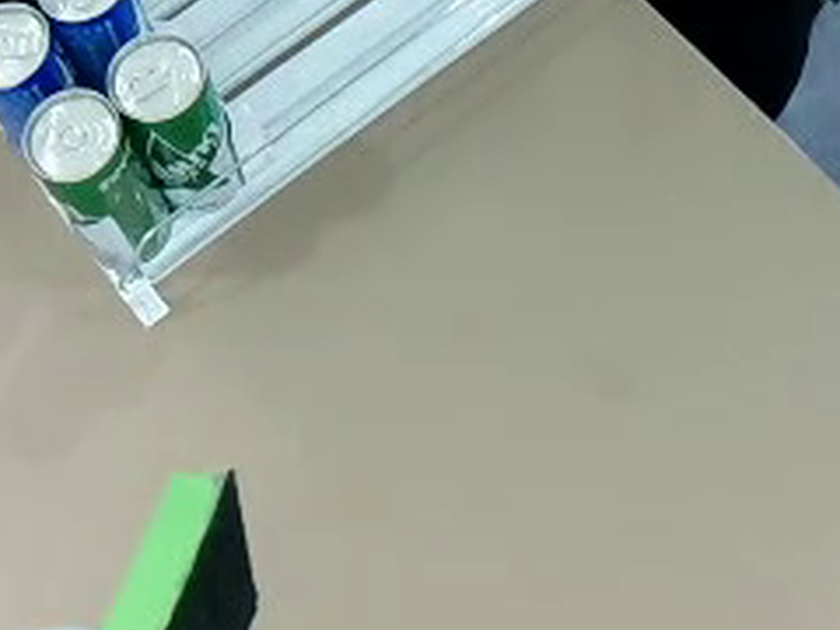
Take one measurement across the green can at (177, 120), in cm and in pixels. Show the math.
Physical size ≈ 5.4 cm
Endpoints: (129, 141), (223, 102)
Apparent size = √((223 − 129)² + (141 − 102)²) = 102 px
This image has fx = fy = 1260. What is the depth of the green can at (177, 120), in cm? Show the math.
Depth = focal length × physical size / apparent size = 1260 × 5.4 / 102 = 66.7 cm
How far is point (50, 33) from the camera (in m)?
0.643
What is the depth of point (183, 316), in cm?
71.4
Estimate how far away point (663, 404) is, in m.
0.711
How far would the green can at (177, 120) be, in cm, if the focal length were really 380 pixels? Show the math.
Depth = focal length × physical size / apparent size = 380 × 5.4 / 102 = 20.1 cm
